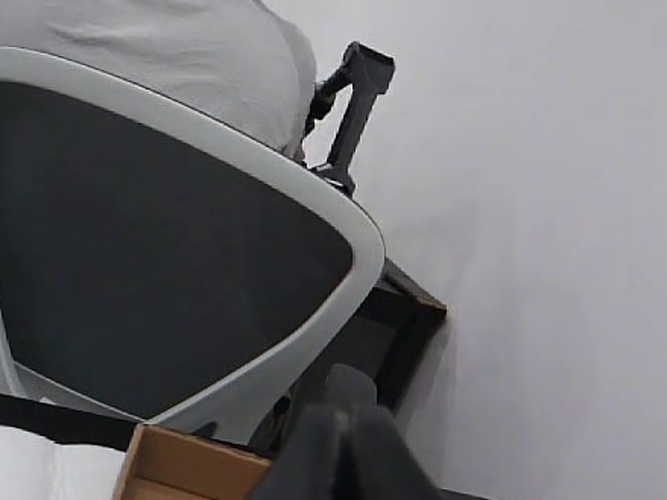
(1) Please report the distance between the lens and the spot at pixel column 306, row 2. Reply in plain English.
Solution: The spot at pixel column 306, row 2 is at a depth of 3.16m.
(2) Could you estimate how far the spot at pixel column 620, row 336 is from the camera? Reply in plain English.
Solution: The estimated depth of the spot at pixel column 620, row 336 from the camera is 1.16m.
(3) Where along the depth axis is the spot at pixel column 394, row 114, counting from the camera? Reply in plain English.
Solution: The scene depth at the spot at pixel column 394, row 114 is 2.14m.
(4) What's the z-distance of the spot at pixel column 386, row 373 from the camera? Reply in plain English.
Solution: Relative to the camera, the spot at pixel column 386, row 373 sits at a depth of 1.68m.
